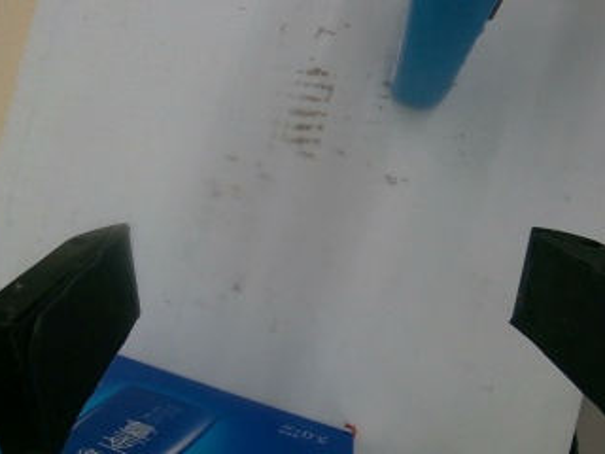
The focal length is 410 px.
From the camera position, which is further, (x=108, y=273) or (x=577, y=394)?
(x=577, y=394)

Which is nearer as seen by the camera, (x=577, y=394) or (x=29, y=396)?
(x=29, y=396)

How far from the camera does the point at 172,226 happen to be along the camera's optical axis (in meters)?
0.33

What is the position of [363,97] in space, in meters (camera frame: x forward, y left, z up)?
(0.319, -0.047, 0.100)

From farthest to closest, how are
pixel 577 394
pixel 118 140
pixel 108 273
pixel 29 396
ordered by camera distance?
1. pixel 118 140
2. pixel 577 394
3. pixel 108 273
4. pixel 29 396

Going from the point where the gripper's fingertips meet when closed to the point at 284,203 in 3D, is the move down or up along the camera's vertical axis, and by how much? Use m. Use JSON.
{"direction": "up", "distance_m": 0.026}

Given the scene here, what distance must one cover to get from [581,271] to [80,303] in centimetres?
8.9

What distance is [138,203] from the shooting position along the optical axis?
33.3 cm

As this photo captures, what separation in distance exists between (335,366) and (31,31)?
0.39 meters

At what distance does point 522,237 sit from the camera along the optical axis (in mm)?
300

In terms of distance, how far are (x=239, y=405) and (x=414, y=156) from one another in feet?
0.74

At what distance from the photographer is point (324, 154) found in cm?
31.9

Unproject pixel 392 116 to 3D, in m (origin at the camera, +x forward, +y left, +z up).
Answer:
(0.315, -0.068, 0.084)

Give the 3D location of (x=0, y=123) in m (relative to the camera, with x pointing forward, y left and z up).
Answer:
(0.364, 0.279, 0.095)

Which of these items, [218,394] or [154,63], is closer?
[218,394]

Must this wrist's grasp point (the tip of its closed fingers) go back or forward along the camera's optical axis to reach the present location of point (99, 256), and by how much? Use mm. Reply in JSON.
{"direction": "back", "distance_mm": 37}

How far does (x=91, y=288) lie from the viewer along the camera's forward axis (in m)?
0.07

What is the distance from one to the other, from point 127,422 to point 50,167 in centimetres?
23.3

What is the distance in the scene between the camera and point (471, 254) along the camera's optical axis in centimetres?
30.3

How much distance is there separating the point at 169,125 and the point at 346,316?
210mm

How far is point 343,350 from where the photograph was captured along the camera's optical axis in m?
0.31

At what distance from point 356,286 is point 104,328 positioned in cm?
24.5

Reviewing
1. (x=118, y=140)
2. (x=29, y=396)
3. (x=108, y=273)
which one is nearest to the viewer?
(x=29, y=396)

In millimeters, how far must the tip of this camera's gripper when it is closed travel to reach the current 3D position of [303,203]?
206

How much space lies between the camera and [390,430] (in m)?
0.30

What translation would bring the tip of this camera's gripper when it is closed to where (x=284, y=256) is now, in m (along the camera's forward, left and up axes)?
(0.203, 0.018, -0.015)

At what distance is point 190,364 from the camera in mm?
320
